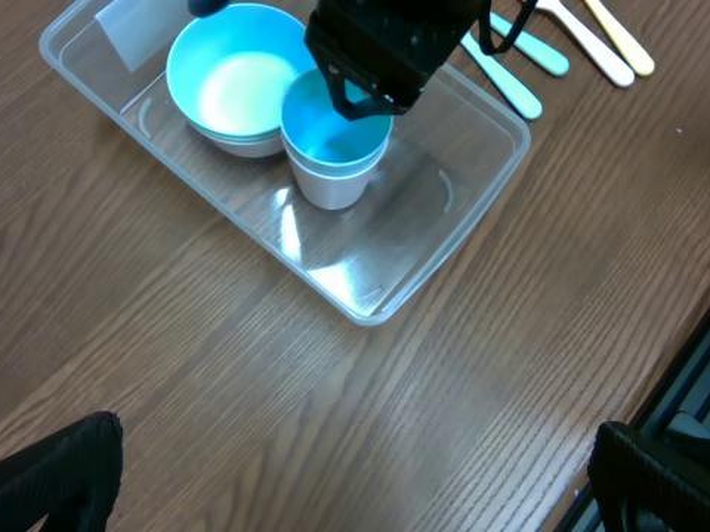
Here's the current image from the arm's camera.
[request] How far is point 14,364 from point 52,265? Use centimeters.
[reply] 8.2 cm
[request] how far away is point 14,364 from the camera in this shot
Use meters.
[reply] 0.375 m
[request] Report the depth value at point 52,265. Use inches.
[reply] 15.6 in
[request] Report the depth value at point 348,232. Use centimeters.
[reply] 41.2 cm
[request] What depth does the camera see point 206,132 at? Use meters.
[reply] 0.363 m
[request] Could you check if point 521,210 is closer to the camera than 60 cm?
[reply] yes
